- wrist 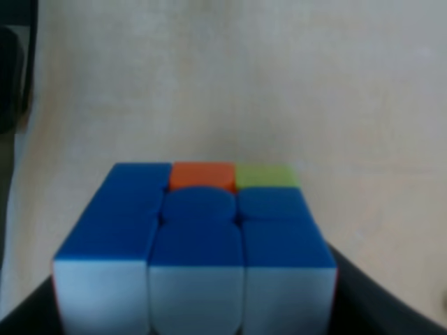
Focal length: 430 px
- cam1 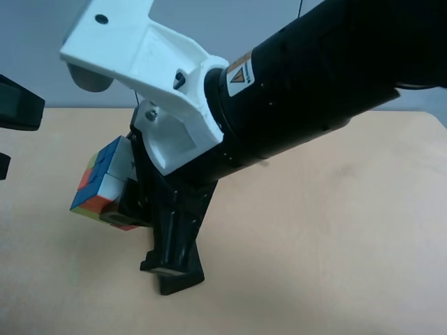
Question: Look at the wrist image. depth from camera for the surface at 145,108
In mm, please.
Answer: 404

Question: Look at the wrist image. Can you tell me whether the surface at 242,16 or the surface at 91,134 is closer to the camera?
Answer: surface at 91,134

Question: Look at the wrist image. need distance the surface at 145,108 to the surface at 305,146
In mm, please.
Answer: 160

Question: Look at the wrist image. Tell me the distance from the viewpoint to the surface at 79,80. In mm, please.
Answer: 401

